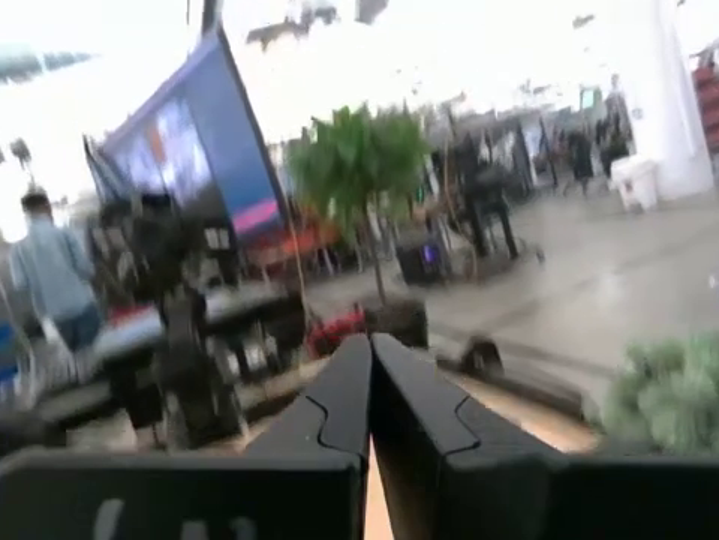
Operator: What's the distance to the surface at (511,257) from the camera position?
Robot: 459.1 centimetres
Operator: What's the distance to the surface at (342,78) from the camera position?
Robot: 437.3 centimetres
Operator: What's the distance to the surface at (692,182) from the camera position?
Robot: 454.2 centimetres
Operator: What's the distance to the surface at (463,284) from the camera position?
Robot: 435.0 centimetres
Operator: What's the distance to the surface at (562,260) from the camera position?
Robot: 413.9 centimetres
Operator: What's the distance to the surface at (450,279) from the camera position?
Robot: 444.3 centimetres
